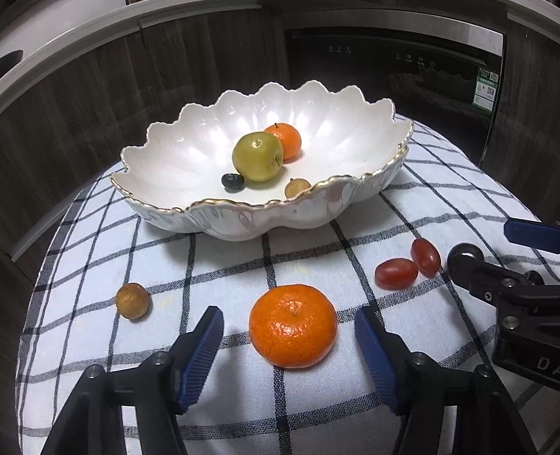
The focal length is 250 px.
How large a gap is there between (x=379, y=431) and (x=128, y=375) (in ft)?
0.379

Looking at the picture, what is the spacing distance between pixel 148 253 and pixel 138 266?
1.5cm

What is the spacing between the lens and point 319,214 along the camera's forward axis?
0.142 meters

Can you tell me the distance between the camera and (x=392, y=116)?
21.2 cm

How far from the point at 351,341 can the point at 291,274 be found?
0.062m

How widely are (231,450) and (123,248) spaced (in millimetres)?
197

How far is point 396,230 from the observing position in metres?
0.182

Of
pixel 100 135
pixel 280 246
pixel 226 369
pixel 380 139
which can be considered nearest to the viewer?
pixel 226 369

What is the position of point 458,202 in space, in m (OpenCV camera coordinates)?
(0.172, -0.028, 0.192)

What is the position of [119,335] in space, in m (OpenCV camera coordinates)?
(-0.118, 0.075, 0.139)

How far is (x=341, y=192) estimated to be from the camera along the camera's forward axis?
13.0 cm

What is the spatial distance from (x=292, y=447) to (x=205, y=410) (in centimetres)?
5.1

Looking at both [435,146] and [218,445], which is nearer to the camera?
[218,445]

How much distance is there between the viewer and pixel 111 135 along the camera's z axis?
0.473 meters

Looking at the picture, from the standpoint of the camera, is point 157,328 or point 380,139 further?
point 380,139

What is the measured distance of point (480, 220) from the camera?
0.170m

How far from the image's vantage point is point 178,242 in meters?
0.202

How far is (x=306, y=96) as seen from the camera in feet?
1.003

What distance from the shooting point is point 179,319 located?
0.485ft

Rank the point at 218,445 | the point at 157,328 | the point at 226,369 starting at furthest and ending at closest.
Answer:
the point at 157,328 → the point at 226,369 → the point at 218,445

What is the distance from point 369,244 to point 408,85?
1.538 ft

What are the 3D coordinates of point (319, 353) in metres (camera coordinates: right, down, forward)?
(0.019, 0.059, 0.104)

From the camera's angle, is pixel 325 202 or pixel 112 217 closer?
pixel 325 202
